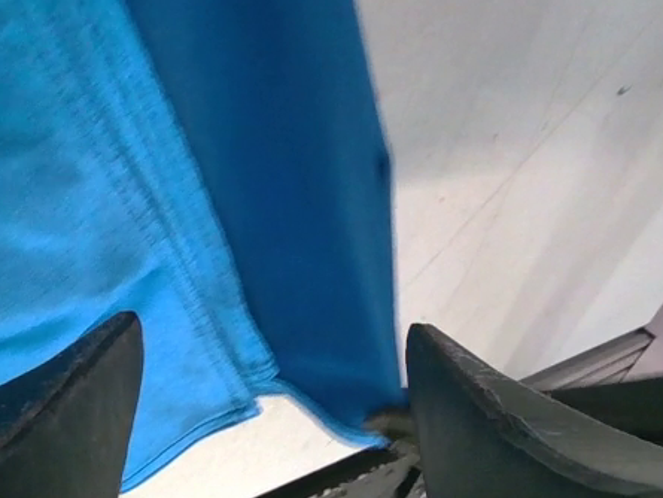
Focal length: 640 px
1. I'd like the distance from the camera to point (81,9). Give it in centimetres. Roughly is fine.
14 centimeters.
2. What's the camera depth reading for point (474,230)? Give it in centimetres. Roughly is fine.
34 centimeters.
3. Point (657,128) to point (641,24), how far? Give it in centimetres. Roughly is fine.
11 centimeters.
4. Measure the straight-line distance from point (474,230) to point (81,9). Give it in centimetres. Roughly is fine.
24 centimeters.
